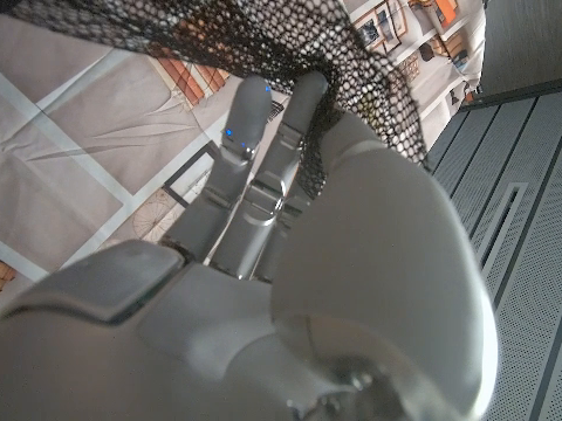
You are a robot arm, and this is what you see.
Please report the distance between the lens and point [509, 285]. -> 991mm
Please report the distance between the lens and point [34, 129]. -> 377mm
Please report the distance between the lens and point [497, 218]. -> 1198mm
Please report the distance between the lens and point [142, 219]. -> 446mm
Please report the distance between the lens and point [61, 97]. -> 386mm
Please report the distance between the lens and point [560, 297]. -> 867mm
